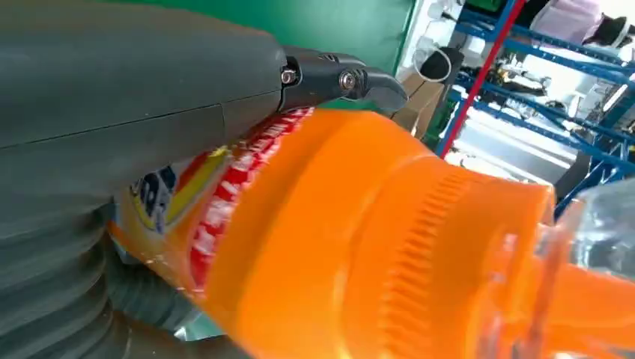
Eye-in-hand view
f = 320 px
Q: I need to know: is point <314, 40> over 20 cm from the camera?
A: Yes.
